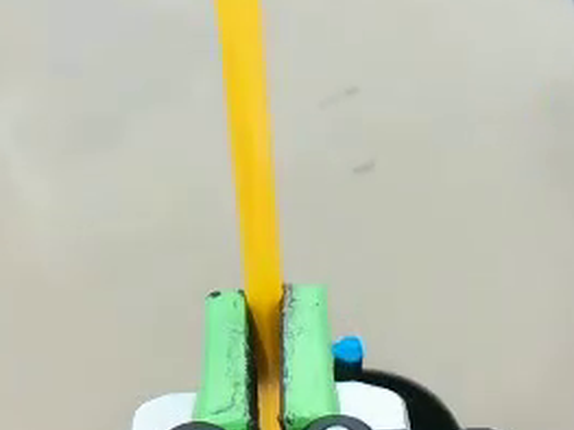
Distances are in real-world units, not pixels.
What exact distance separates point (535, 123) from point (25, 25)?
1.225ft

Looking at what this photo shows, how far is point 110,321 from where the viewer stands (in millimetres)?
427

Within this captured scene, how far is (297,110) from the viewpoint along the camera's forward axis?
488mm

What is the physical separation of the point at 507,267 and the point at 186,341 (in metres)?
0.175

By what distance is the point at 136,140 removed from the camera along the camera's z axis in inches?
19.36

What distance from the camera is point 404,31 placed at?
1.676ft

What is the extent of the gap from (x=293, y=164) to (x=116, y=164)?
0.363 ft

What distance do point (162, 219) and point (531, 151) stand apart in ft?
0.720

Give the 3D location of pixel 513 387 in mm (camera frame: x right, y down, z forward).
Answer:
(113, 87, 381)

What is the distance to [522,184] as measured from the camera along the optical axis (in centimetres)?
44.1

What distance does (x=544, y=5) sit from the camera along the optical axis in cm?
51.0

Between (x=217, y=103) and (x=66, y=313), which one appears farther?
(x=217, y=103)

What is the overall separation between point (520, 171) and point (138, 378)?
0.242 m

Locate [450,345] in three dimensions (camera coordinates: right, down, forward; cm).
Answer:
(8.3, 6.7, 39.7)

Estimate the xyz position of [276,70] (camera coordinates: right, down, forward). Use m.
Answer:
(-0.007, -0.092, 0.506)

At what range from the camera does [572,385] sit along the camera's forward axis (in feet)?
1.235

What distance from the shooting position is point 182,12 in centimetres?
54.7

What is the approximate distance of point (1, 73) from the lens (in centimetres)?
54.1

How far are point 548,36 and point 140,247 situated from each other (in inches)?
11.56
